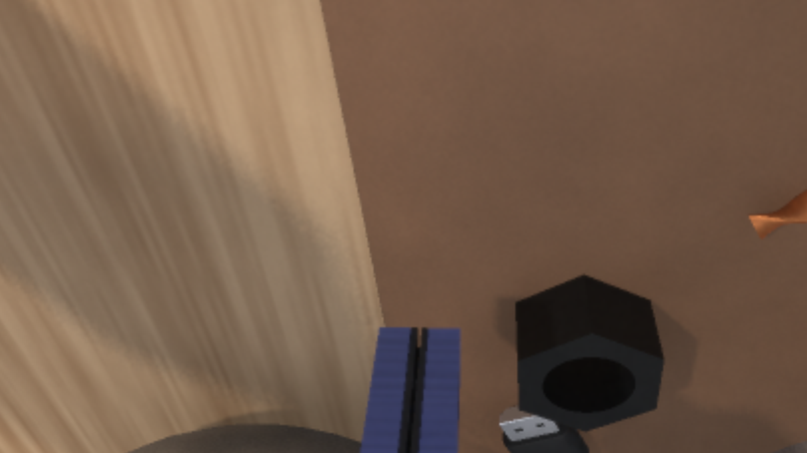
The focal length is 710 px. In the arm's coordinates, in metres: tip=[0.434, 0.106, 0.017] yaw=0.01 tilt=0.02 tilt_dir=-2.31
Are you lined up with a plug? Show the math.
Plug: pixel (544, 446)
Spot straight below the gripper: (431, 238)
Error right in the image ≈ 0.029 m
Error up in the image ≈ -0.070 m
Image right, in the arm's axes = (cos(yaw), sin(yaw)) = (cos(0.01), sin(0.01)) = (1.000, 0.010)
Image up, in the arm's axes = (-sin(yaw), cos(yaw)) = (-0.010, 1.000)
Move = error right · image right + error up · image up = 0.029 · (1.000, 0.010) + (-0.070) · (-0.010, 1.000) = (0.030, -0.070) m
Target = tip + move = (0.434, 0.106) + (0.030, -0.070) = (0.464, 0.036) m
Length of the move = √(0.030² + (-0.070)²) = 0.076 m
Lined up (within 0.02 m)? 0.076 ≥ 0.02, so no
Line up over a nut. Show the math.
Nut: pixel (588, 330)
Spot straight below the gripper: (431, 238)
Error right in the image ≈ 0.034 m
Error up in the image ≈ -0.010 m
Image right, in the arm's axes = (cos(yaw), sin(yaw)) = (cos(0.01), sin(0.01)) = (1.000, 0.010)
Image up, in the arm's axes = (-sin(yaw), cos(yaw)) = (-0.010, 1.000)
Move = error right · image right + error up · image up = 0.034 · (1.000, 0.010) + (-0.010) · (-0.010, 1.000) = (0.034, -0.010) m
Target = tip + move = (0.434, 0.106) + (0.034, -0.010) = (0.468, 0.096) m
Length of the move = √(0.034² + (-0.010)²) = 0.035 m
Already lined up (within 0.02 m)? 0.035 ≥ 0.02, so no
